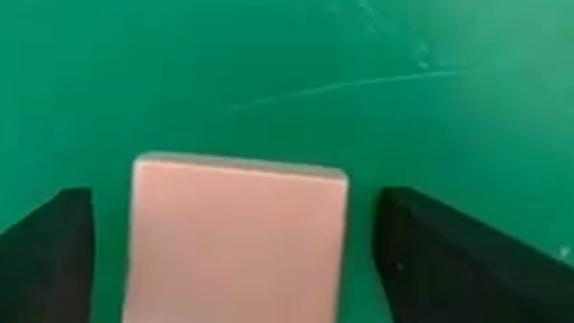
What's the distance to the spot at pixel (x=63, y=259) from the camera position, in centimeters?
8.1 cm
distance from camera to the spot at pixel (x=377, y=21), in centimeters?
10.6 cm
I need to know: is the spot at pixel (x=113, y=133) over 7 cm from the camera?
Yes
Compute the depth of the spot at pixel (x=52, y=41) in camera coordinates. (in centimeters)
10.8 cm
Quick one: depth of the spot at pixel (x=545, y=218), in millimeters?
108 mm
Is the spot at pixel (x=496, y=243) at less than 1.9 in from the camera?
No
